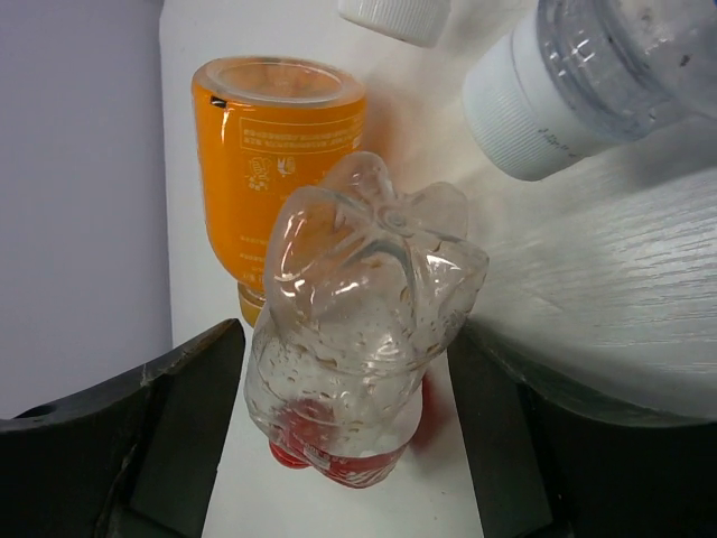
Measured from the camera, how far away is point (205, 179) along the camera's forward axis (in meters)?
0.156

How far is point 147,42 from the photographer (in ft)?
2.081

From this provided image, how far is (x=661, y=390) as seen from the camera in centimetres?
9.5

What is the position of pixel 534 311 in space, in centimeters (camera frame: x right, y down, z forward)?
(4.8, 1.1, 12.1)

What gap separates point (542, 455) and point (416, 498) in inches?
4.11

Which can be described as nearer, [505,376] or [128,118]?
[505,376]

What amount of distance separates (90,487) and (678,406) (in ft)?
0.366

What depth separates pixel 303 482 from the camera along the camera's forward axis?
9.47 inches

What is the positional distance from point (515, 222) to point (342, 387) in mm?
68

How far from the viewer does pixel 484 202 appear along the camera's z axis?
13.6cm

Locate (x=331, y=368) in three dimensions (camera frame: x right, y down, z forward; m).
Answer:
(-0.008, 0.026, 0.121)

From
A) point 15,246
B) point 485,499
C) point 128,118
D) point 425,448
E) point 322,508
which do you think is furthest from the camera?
point 128,118

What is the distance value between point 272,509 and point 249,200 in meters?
0.217

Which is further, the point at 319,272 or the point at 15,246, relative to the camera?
the point at 15,246

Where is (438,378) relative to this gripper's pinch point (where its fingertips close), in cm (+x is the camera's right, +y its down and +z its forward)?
(3.2, 1.7, 0.4)

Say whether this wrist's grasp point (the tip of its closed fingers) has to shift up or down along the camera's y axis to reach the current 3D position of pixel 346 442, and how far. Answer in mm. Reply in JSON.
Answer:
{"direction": "down", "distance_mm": 32}

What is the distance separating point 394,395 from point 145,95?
65.0 cm

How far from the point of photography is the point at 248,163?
0.141m

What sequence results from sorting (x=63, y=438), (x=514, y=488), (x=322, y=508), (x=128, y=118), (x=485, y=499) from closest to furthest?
(x=63, y=438)
(x=514, y=488)
(x=485, y=499)
(x=322, y=508)
(x=128, y=118)

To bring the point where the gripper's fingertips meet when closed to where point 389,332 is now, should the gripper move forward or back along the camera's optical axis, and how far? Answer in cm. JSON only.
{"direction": "back", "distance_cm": 3.8}

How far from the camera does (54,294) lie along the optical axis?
528mm

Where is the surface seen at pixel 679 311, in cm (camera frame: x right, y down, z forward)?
(6.7, 0.8, 9.2)

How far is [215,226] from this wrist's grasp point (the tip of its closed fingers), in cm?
6.3

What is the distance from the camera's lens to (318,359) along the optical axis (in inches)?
4.76

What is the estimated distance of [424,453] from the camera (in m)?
0.159

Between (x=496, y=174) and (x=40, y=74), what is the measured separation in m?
0.655

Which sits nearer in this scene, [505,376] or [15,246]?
[505,376]
